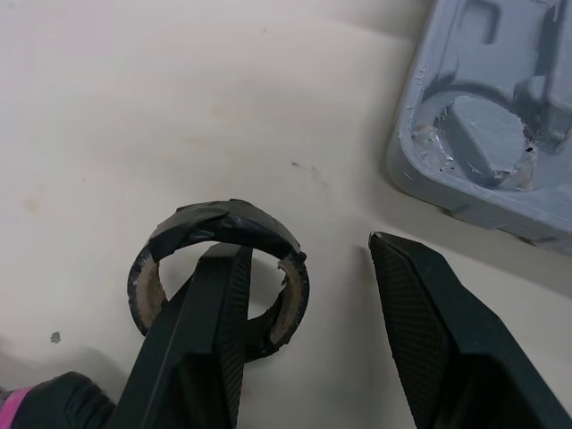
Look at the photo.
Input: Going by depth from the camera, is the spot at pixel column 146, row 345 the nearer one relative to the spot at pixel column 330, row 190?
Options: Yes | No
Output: Yes
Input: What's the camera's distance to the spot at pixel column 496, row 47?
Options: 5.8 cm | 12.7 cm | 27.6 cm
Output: 12.7 cm
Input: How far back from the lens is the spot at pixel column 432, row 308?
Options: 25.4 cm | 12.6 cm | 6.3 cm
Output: 6.3 cm
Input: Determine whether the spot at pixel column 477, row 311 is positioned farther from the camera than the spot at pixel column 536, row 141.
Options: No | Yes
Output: No
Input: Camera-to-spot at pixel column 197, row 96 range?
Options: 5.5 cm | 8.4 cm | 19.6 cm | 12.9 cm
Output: 12.9 cm
